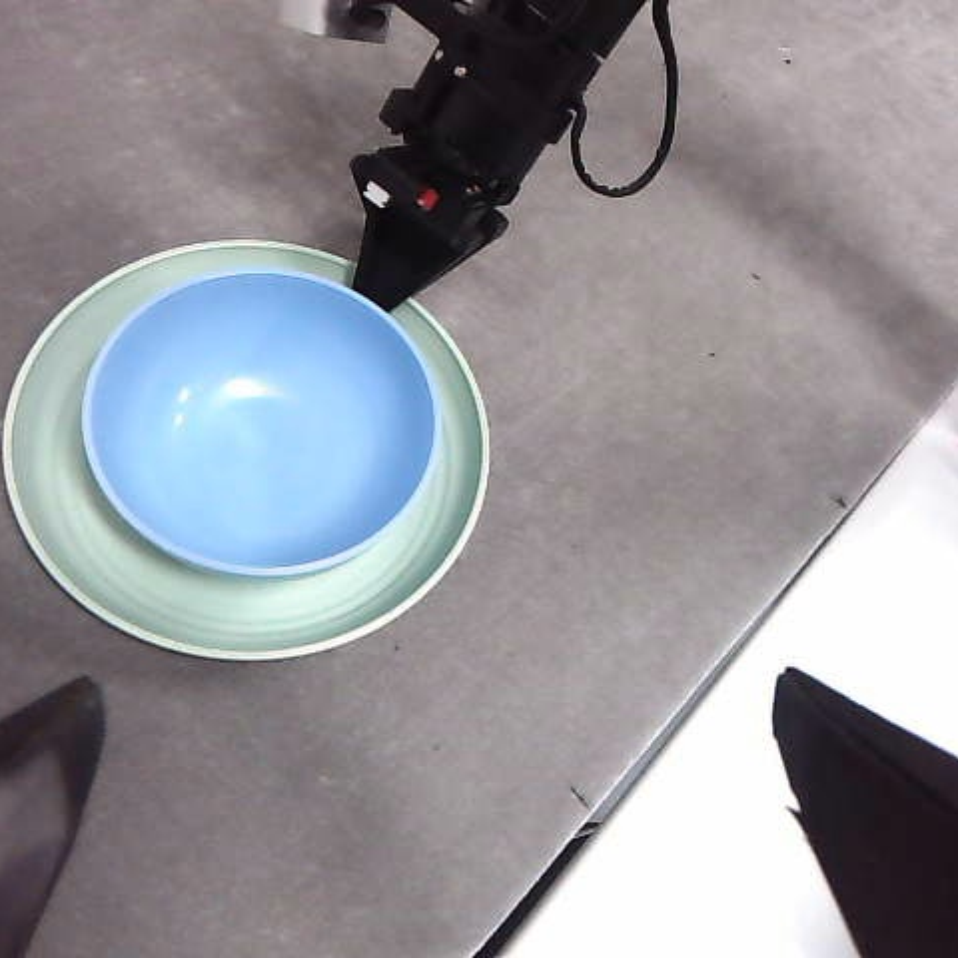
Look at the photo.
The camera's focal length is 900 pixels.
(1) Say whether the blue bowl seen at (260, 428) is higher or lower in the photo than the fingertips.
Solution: higher
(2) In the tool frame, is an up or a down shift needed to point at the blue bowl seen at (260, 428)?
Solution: down
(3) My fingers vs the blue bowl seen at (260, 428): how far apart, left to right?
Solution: 0.085 metres to the left
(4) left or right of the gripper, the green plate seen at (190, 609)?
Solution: left
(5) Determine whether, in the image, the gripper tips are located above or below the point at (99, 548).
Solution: below
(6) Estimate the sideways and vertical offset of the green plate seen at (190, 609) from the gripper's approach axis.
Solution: 0.101 metres to the left and 0.103 metres down
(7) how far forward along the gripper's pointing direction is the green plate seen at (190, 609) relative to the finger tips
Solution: 0.214 metres
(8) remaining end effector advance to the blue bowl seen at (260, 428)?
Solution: 0.297 metres
